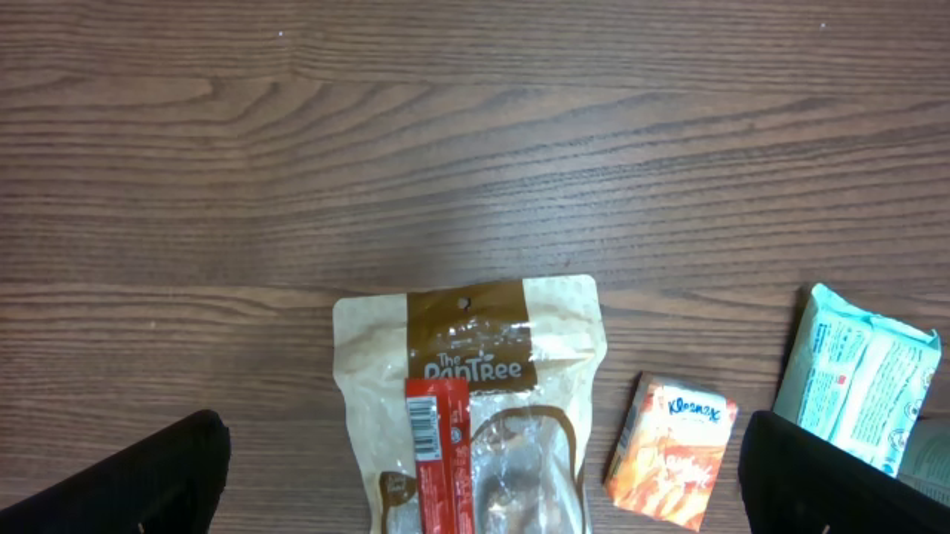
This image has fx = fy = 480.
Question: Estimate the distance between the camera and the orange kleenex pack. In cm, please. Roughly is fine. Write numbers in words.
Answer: twenty-six centimetres

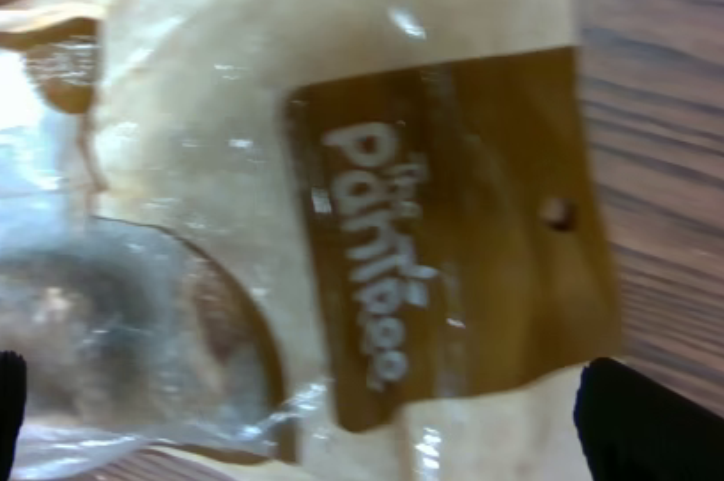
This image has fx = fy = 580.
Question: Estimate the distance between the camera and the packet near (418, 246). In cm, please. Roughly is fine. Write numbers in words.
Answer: thirteen centimetres

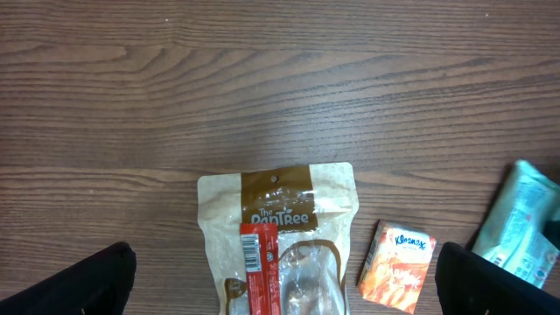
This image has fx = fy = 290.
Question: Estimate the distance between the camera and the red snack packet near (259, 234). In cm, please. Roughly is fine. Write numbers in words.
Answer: twenty-five centimetres

